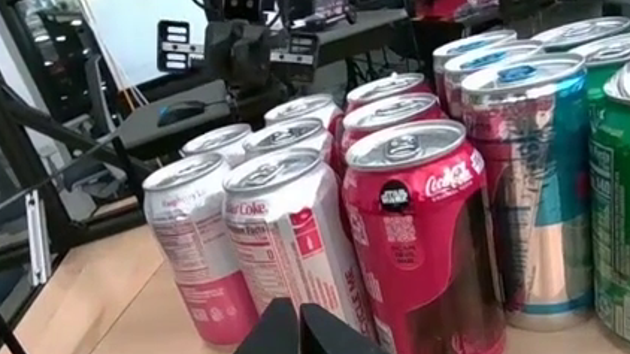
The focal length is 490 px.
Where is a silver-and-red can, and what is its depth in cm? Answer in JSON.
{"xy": [284, 220], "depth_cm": 23.1}
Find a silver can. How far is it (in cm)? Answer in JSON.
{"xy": [220, 141], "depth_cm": 35.5}
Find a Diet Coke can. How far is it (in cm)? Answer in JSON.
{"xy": [184, 197], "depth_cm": 28.6}
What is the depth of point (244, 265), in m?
0.260
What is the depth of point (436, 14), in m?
2.508
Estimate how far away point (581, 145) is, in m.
0.215
